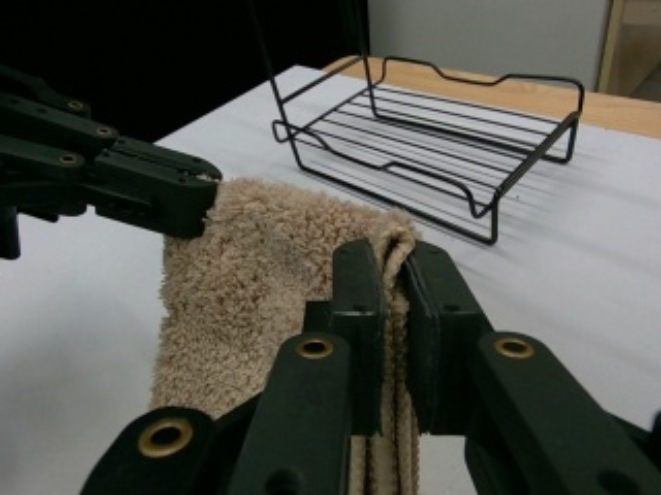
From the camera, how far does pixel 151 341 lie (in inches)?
11.59

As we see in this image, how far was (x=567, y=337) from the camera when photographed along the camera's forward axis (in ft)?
0.752

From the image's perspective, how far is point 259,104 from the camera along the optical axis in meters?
0.549

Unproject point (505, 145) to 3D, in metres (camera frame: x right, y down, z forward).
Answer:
(0.145, -0.085, 0.366)

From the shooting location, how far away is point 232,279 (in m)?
0.164

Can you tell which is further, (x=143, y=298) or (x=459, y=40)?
(x=459, y=40)

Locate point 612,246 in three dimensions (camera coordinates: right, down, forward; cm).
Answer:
(17.2, -0.1, 26.7)

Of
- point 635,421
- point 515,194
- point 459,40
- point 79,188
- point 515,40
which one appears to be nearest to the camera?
point 79,188

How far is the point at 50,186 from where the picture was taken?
5.79 inches

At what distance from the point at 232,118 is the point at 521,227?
36.9 cm

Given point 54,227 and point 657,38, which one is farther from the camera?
point 657,38

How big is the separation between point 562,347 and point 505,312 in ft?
0.115

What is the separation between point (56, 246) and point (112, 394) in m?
0.200

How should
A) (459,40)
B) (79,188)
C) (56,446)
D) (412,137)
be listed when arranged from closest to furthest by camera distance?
1. (79,188)
2. (56,446)
3. (412,137)
4. (459,40)

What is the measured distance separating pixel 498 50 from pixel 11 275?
59.52 inches

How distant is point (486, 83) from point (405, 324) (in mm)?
456

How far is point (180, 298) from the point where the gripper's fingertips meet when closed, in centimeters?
9.3

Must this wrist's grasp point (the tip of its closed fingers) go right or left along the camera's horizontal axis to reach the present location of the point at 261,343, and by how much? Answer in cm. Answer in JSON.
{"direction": "left", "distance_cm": 3.7}

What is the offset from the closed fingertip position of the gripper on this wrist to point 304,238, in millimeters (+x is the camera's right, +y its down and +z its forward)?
(-20, -9, 21)

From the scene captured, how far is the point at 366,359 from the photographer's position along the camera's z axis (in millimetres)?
73

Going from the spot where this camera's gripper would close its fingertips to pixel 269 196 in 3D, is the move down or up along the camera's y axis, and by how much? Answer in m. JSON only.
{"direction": "up", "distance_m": 0.024}

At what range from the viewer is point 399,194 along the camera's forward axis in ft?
1.156

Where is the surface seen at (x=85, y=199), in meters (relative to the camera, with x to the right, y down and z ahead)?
(-0.083, -0.017, 0.155)

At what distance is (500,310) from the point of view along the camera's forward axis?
251mm

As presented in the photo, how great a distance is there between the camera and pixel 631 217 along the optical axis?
0.918ft

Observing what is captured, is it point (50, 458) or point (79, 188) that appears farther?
point (50, 458)

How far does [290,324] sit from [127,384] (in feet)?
0.572
